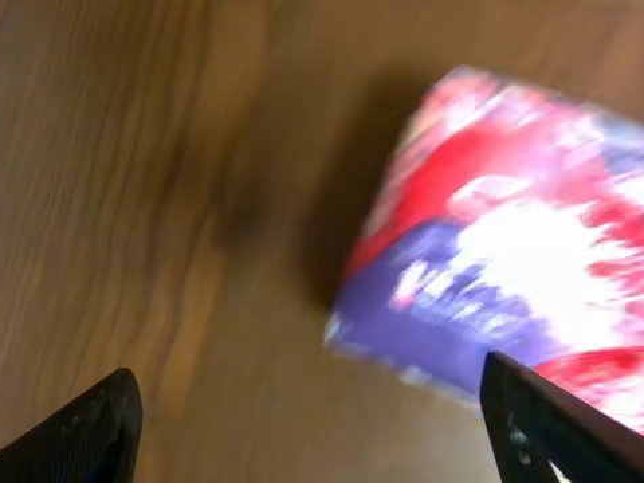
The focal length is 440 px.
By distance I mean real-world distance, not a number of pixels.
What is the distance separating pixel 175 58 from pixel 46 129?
94 mm

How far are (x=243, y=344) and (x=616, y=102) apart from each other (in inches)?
8.84

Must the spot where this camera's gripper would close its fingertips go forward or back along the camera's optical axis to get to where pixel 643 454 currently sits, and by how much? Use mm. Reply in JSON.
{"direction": "back", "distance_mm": 35}

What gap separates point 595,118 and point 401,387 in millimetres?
145

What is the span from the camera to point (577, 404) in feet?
0.24

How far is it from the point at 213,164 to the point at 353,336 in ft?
0.43

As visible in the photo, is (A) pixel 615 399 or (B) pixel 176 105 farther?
(B) pixel 176 105

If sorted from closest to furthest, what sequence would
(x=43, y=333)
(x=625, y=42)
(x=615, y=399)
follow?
(x=615, y=399)
(x=625, y=42)
(x=43, y=333)

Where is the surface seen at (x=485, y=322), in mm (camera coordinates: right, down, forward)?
(60, 30, 163)

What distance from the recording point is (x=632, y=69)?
21.9 cm

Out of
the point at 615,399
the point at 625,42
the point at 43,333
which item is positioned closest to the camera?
the point at 615,399

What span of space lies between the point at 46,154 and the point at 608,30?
32.1 centimetres

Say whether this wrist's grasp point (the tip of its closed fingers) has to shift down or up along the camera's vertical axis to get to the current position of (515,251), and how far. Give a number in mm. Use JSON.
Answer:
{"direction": "up", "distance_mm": 31}

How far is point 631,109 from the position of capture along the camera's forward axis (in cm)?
21.8

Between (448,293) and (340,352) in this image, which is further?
(340,352)

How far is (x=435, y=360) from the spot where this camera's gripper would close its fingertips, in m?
0.09

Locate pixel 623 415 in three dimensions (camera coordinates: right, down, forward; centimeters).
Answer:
(10.4, 6.0, 15.5)

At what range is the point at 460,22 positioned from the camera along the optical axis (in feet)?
0.76

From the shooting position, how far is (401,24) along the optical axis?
237 mm

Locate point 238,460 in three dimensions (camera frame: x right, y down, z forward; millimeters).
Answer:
(-45, 117, 230)

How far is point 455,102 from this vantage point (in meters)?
0.18

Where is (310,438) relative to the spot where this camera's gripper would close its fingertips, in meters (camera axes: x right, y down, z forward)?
(-0.001, 0.067, 0.131)

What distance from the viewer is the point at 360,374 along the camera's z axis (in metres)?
0.23

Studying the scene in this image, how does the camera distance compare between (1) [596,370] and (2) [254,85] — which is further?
(2) [254,85]

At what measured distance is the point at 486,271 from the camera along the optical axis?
16.4 cm

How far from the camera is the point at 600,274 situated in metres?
0.16

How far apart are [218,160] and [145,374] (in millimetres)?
128
